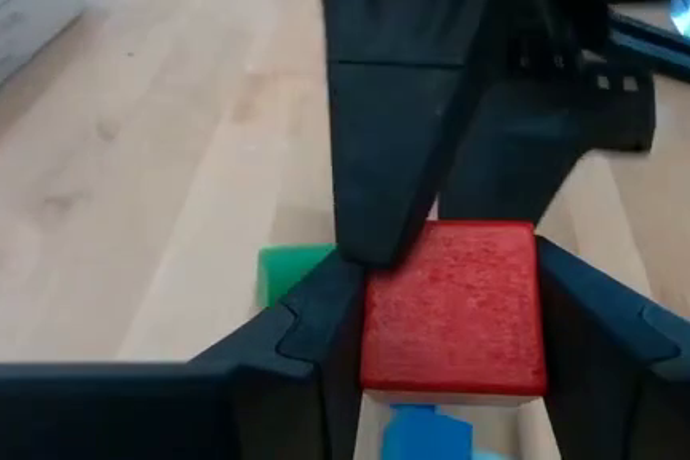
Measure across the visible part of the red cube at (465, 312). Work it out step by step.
Actual size ≈ 2.9 cm
Opposite edges: (364, 312), (540, 312)
Size in the image = 540 − 364 = 176 px
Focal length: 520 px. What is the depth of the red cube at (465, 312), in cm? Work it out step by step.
Depth = focal length × actual size ÷ size in the image = 520 × 2.9 ÷ 176 = 8.6 cm
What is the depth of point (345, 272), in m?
0.087
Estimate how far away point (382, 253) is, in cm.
8.7
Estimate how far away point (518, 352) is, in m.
0.082
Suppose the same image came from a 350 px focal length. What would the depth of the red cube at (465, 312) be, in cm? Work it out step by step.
Depth = focal length × actual size ÷ size in the image = 350 × 2.9 ÷ 176 = 5.8 cm
